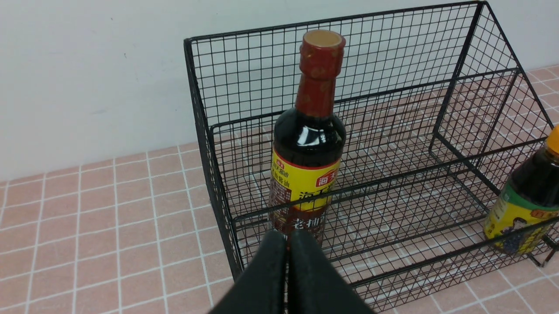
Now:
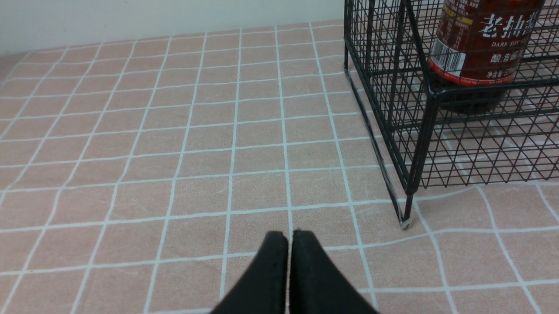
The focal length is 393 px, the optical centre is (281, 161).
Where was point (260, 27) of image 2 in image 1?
[132, 154]
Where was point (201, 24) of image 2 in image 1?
[73, 159]
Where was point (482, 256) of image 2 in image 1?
out of view
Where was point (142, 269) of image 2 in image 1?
out of view
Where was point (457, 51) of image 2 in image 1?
[281, 233]
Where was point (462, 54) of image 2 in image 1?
[284, 235]
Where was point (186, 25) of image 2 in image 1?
[58, 163]
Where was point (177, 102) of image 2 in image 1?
[60, 260]
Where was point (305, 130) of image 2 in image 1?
[182, 277]
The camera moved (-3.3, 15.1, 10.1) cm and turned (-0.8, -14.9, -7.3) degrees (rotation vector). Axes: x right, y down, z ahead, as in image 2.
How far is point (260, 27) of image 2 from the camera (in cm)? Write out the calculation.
In image 1: (132, 154)
Lens distortion: small
Without the rotation = (132, 154) rotated by (0.8, 14.9, 7.3) degrees = (243, 138)
Shift in y = 138 - 27 = 111 px
Pixels from centre = 138 - 161 = -23 px
Depth = (focal length · move down - pixels from centre · move ahead) / shift = (393 · 15.1 - (-23) · 10.1) / 111 = (5934.3 - (-232.3)) / 111 = 6166.6 / 111 = 55.6 cm
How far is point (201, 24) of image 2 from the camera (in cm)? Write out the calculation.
In image 1: (73, 159)
Lens distortion: small
Without the rotation = (73, 159) rotated by (0.8, 14.9, 7.3) degrees = (192, 136)
Shift in y = 136 - 24 = 112 px
Pixels from centre = 136 - 161 = -25 px
Depth = (focal length · move down - pixels from centre · move ahead) / shift = (393 · 15.1 - (-25) · 10.1) / 112 = (5934.3 - (-252.5)) / 112 = 6186.8 / 112 = 55.2 cm
